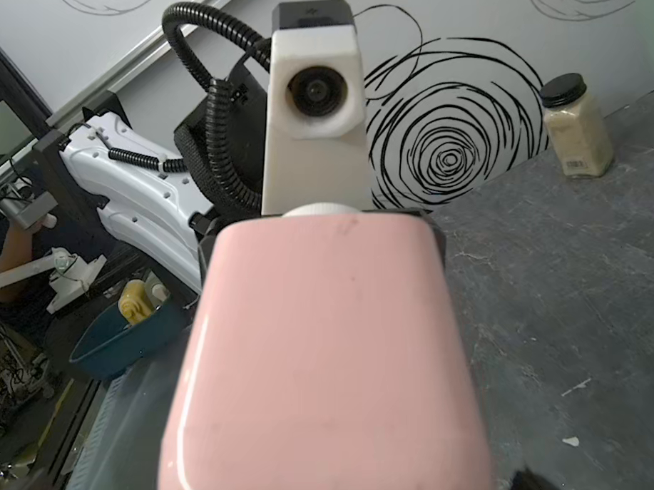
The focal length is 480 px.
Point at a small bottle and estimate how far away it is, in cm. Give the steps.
Location: (572, 118)
Edges: (558, 77), (594, 176)
Size in the image = sqrt((594 - 558)^2 + (176 - 77)^2) = 105 px
Real size: about 11.2 cm
Depth = focal length * real size / size in the image = 480 * 11.2 / 105 = 51.2 cm
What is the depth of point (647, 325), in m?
0.384
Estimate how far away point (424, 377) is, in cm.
8.1
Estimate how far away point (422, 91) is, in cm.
67.9
